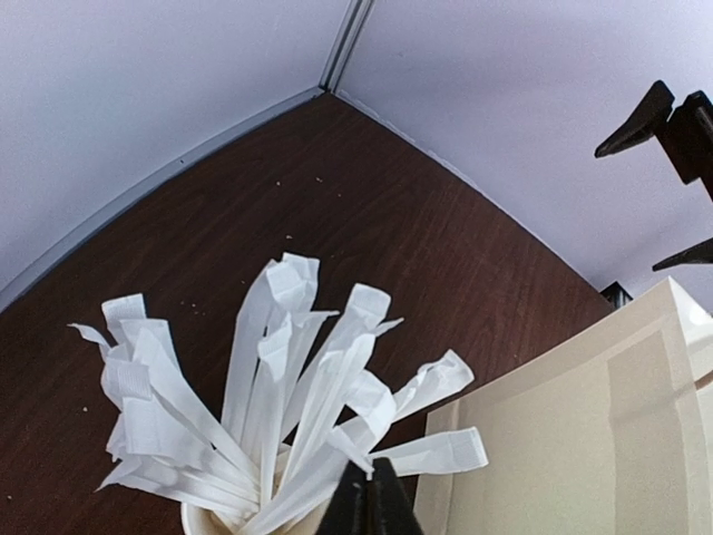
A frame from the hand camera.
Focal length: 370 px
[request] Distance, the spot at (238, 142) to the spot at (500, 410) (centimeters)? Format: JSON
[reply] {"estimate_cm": 46}
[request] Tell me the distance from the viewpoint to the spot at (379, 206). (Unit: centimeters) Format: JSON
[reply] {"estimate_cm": 51}
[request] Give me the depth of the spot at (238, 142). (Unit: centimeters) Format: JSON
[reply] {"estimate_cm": 48}
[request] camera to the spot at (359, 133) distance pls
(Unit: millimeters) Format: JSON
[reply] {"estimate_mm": 588}
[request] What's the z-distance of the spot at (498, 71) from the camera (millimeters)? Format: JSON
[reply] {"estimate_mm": 526}
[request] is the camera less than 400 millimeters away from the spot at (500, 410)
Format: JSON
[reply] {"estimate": true}
